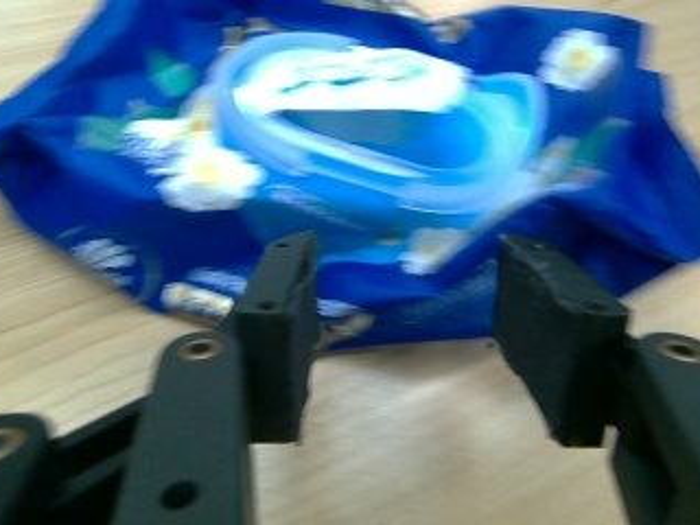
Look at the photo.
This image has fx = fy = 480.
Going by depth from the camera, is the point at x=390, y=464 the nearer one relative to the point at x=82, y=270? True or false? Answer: True.
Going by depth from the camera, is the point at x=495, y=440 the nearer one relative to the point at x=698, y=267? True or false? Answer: True.
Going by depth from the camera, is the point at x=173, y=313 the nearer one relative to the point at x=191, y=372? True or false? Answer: False.
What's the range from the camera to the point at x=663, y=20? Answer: 24.9 cm.
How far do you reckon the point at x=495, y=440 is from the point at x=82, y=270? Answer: 13.0 cm.
